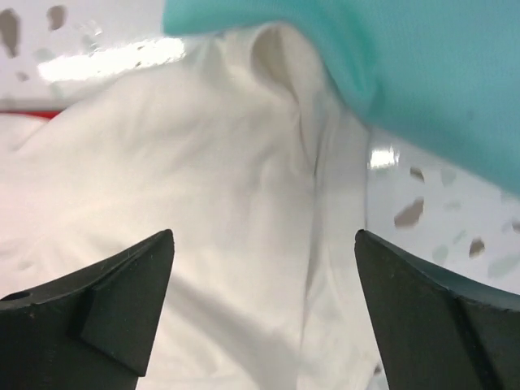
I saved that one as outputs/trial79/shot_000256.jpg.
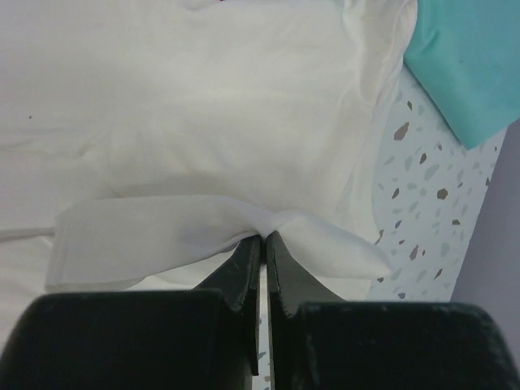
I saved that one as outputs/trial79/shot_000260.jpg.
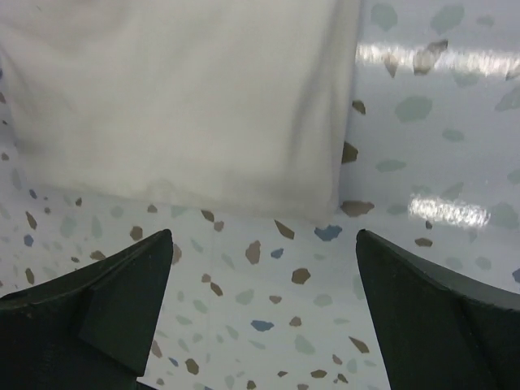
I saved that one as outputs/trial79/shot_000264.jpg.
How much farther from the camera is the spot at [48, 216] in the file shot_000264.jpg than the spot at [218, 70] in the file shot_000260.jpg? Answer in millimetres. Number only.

71

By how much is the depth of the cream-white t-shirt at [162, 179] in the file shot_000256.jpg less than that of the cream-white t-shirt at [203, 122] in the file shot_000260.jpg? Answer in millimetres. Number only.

34

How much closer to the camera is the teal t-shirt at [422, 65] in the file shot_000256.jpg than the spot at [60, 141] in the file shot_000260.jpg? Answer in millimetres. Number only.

75

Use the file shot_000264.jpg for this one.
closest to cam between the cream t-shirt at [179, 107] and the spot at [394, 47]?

spot at [394, 47]

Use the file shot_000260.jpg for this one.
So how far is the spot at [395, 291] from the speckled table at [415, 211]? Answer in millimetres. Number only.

111

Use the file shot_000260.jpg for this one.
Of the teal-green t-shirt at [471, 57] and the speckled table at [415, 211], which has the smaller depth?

teal-green t-shirt

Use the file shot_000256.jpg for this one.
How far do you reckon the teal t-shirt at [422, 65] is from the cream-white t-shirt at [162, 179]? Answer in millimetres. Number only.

159

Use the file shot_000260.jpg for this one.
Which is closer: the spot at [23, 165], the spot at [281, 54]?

spot at [23, 165]

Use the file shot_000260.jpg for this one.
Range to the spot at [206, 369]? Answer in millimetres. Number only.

32

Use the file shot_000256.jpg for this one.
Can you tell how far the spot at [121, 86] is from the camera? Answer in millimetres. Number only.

184

